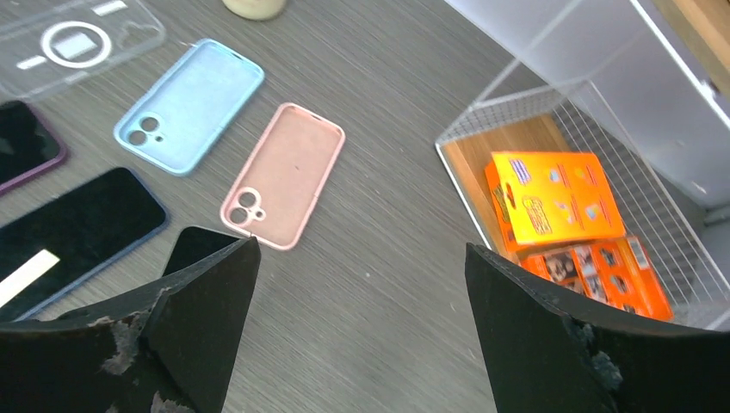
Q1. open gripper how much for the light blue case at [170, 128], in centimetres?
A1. 8.1 cm.

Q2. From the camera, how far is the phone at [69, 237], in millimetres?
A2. 298 mm.

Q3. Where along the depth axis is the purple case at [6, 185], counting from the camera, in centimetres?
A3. 29.8 cm.

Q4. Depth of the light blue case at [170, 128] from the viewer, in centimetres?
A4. 35.7 cm.

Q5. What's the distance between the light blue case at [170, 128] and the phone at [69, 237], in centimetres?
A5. 12.7 cm.

